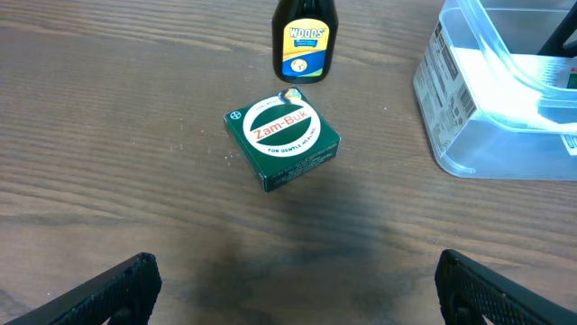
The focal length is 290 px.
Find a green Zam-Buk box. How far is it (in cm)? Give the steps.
Location: (287, 139)
Opposite edges: (244, 155), (318, 114)
Apparent span = √((318 − 244)² + (155 − 114)²) = 85 px
Physical span ≈ 6.3 cm
Depth = focal length × physical span ÷ apparent span = 290 × 6.3 ÷ 85 = 21.5 cm
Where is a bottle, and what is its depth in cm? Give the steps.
Location: (305, 19)
Opposite edges: (272, 41), (334, 41)
Apparent span = 334 − 272 = 62 px
Physical span ≈ 5.1 cm
Depth = focal length × physical span ÷ apparent span = 290 × 5.1 ÷ 62 = 23.9 cm
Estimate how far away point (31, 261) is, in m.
0.185
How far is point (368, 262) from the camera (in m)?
0.191
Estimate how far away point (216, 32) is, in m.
0.307
